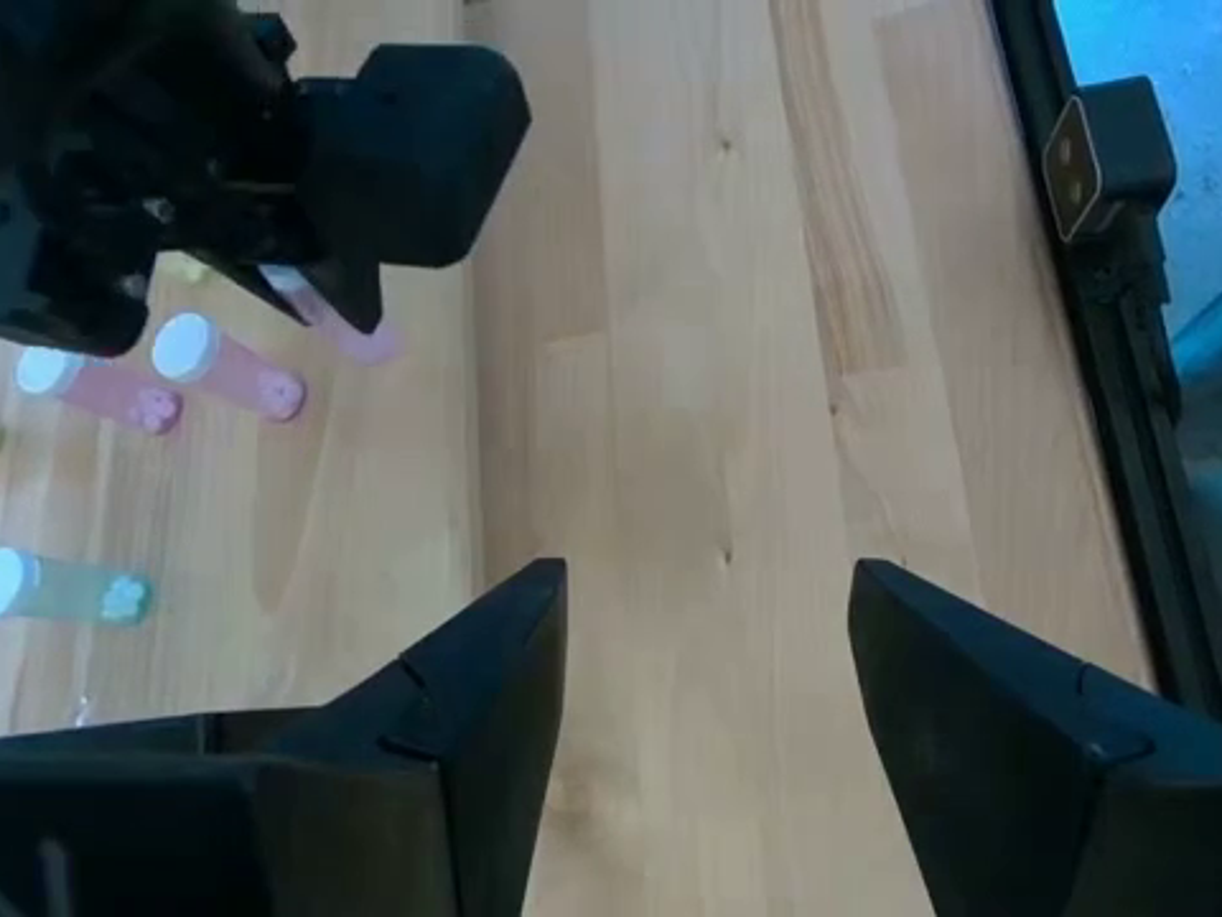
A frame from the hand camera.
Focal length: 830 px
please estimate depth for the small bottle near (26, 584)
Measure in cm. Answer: Approx. 30.6 cm
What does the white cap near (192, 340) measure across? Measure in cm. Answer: Approx. 2.6 cm
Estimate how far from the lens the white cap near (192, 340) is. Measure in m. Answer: Approx. 0.315 m
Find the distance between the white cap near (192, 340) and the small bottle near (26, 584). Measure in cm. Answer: Approx. 11.0 cm
